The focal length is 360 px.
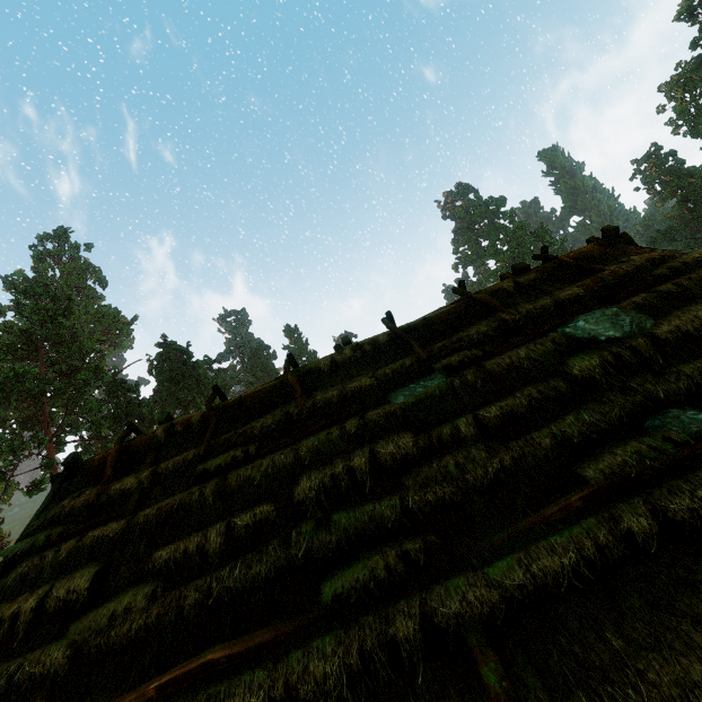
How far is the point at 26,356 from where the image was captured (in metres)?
40.1

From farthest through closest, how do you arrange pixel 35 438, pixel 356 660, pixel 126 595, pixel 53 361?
pixel 53 361, pixel 35 438, pixel 126 595, pixel 356 660

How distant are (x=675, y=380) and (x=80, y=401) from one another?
1916 inches

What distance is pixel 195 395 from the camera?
157 feet

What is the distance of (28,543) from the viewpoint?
545 cm

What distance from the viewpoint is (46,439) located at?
32950 mm

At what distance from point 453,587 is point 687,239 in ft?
296

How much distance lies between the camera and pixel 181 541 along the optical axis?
441 cm

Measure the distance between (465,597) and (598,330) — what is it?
3866 millimetres

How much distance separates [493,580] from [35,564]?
6.00 meters

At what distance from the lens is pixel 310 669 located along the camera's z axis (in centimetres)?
273

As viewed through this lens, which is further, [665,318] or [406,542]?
[665,318]

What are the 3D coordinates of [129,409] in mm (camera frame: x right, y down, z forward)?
(-24598, 6467, 40105)

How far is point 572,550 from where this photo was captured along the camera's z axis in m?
2.80

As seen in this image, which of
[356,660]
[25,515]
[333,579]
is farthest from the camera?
[25,515]

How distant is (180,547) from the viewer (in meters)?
4.34

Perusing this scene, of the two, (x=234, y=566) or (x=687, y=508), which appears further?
(x=234, y=566)

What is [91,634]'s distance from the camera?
3.73 metres

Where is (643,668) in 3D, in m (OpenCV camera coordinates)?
(1.80, 1.95, 2.22)

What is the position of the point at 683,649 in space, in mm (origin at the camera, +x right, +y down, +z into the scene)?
(2047, 1838, 2221)

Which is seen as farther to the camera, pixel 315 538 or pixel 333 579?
pixel 315 538

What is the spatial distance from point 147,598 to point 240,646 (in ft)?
4.94

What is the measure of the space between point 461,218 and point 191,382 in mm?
64145
